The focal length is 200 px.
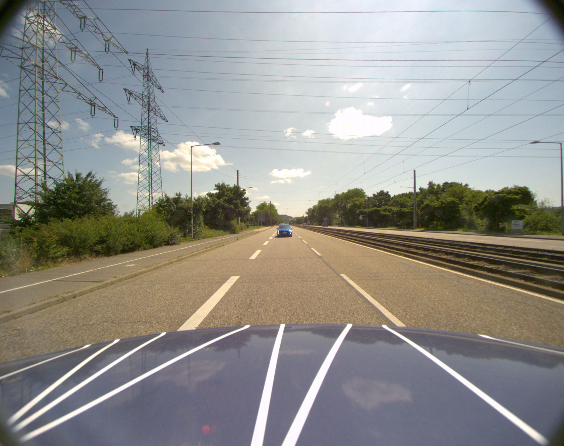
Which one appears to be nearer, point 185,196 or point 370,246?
point 370,246

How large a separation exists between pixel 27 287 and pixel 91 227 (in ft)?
14.1

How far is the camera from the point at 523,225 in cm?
2424

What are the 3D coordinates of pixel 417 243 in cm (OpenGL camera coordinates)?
(917, -126, -1353)

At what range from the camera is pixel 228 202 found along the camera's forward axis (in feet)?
93.7

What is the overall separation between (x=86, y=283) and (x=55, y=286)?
602mm

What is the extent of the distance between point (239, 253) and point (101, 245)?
6403 mm

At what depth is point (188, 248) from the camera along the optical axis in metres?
13.3

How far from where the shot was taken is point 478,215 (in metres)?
31.0

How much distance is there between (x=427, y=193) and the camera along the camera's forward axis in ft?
179

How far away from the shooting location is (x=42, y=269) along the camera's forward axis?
6.74m

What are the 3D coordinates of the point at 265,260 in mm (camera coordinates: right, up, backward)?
(-825, -1613, -9124)

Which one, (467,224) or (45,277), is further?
(467,224)

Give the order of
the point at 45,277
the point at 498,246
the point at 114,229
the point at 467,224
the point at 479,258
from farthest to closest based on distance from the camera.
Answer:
the point at 467,224 → the point at 498,246 → the point at 114,229 → the point at 479,258 → the point at 45,277

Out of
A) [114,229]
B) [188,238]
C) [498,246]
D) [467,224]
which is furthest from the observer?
[467,224]

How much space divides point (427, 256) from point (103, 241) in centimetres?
1523

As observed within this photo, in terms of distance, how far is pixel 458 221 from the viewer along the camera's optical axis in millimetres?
29613

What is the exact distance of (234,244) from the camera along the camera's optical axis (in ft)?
55.5

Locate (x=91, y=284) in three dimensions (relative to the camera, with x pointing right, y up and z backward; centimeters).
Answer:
(-544, -167, -561)

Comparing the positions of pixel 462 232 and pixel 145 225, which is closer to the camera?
pixel 145 225

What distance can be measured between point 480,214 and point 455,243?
65.7ft

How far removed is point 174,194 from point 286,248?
11.4 m

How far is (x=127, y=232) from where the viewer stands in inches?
406
